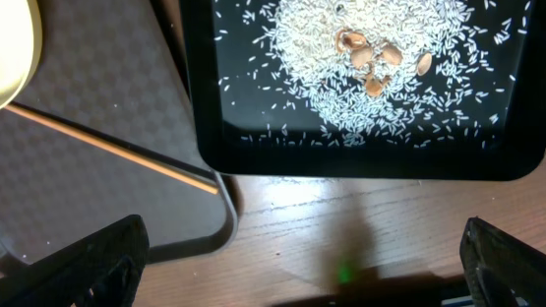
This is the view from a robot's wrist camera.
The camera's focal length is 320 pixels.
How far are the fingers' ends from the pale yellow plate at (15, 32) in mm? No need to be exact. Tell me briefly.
Something like 322mm.
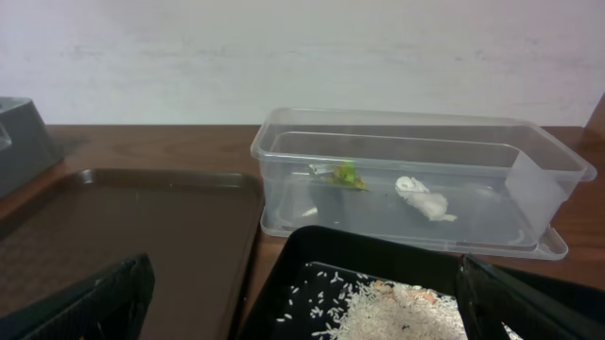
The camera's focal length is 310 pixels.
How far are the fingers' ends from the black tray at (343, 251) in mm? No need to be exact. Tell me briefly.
Something like 211mm.
